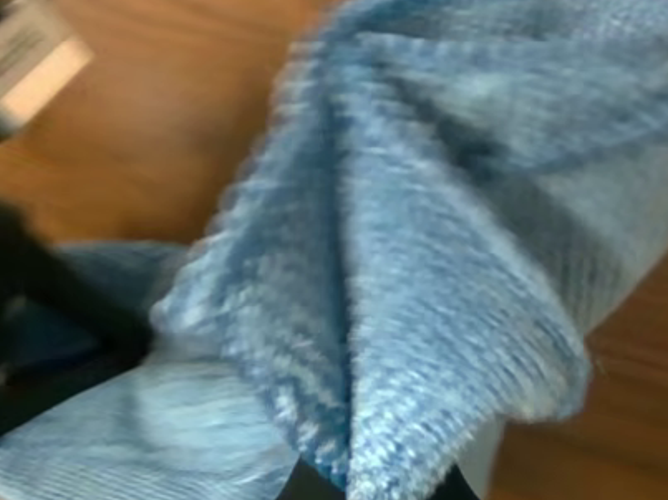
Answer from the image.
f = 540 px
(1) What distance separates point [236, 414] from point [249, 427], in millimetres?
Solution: About 7 millimetres
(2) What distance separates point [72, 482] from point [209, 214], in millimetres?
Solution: About 116 millimetres
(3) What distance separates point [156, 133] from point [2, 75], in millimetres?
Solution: About 130 millimetres
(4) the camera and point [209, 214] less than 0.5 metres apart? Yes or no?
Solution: Yes
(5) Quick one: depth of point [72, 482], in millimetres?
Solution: About 196 millimetres
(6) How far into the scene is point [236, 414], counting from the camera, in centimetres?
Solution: About 19.3 centimetres
